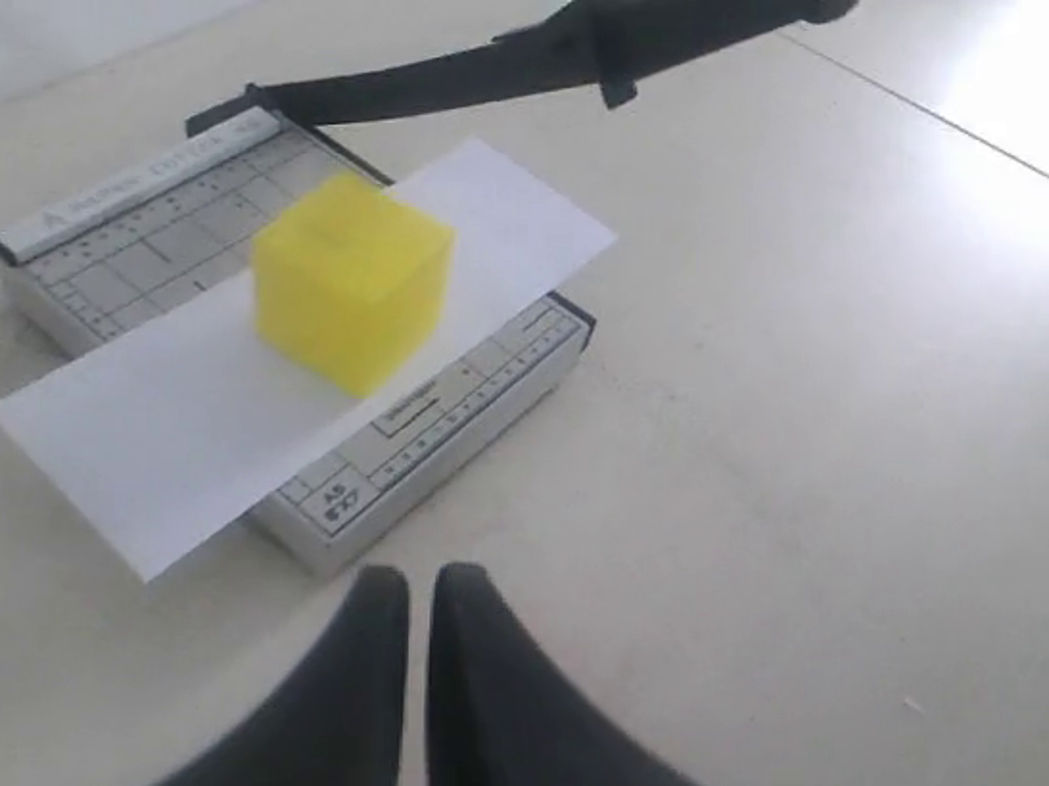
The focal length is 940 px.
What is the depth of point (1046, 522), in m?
0.46
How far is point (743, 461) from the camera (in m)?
0.47
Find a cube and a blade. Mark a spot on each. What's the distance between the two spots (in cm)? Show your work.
Cube: at (353, 278), depth ≈ 37.6 cm
Blade: at (589, 46), depth ≈ 38.7 cm
Offset in the image plane ≈ 13.5 cm
Depth offset = 38.7 − 37.6 = 1.1 cm
Distance = √(offset in the image plane² + depth offset²) = √(13.5² + 1.1²) = 13.5 cm
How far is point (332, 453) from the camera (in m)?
0.40
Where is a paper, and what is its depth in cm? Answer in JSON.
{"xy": [131, 451], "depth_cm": 38.6}
